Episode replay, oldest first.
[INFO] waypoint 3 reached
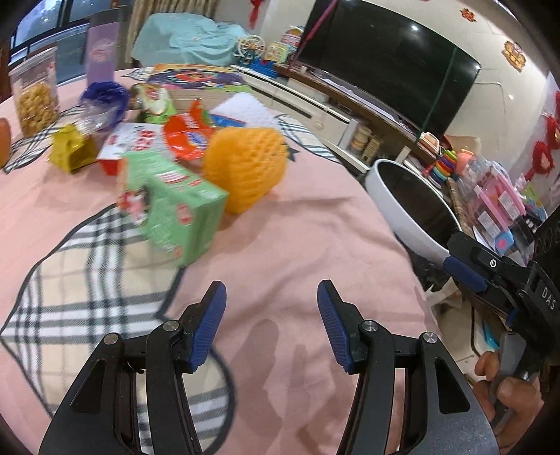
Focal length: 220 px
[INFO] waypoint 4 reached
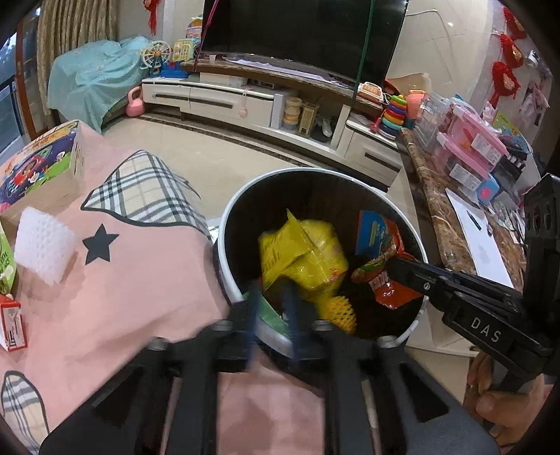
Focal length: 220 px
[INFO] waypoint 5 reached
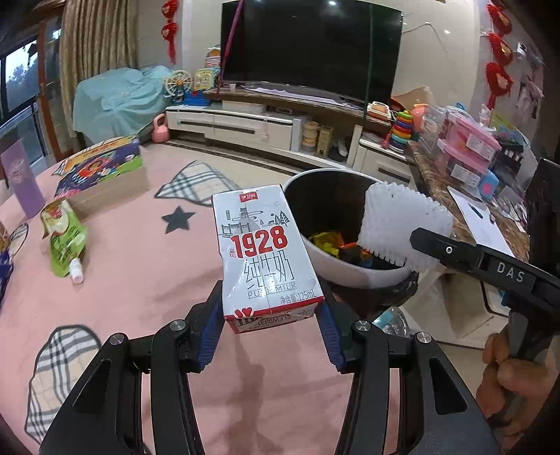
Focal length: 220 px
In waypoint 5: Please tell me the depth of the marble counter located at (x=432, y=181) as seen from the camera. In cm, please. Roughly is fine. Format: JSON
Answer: {"result_cm": 47}
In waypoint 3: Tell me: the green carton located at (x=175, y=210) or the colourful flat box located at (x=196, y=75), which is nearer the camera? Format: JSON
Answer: {"result": "green carton"}
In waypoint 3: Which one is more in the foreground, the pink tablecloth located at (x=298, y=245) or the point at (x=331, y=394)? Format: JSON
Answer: {"result": "point at (x=331, y=394)"}
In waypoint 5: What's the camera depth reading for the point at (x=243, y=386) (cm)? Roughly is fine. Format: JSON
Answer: {"result_cm": 13}
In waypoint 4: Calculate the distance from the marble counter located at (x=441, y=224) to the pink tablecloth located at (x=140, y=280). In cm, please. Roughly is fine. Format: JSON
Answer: {"result_cm": 47}
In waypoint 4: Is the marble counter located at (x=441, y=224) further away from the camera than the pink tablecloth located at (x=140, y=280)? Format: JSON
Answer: {"result": true}
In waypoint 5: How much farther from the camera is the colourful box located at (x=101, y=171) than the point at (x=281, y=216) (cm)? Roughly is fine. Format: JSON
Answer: {"result_cm": 15}
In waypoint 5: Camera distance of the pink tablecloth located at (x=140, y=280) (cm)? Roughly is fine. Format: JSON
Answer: {"result_cm": 19}
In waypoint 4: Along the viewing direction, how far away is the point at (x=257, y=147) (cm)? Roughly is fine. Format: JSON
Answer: {"result_cm": 121}
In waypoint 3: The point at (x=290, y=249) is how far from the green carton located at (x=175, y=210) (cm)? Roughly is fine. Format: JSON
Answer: {"result_cm": 10}
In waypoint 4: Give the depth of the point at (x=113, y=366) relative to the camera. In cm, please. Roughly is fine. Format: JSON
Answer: {"result_cm": 11}
